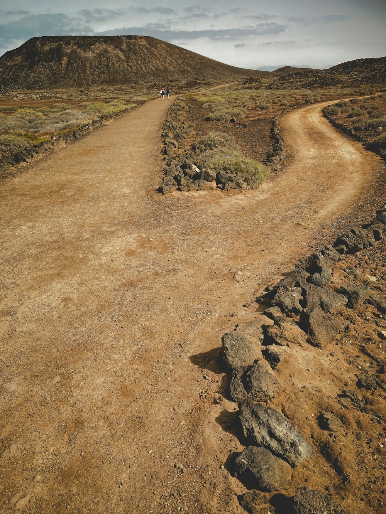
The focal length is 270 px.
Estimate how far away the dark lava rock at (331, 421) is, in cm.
370.5
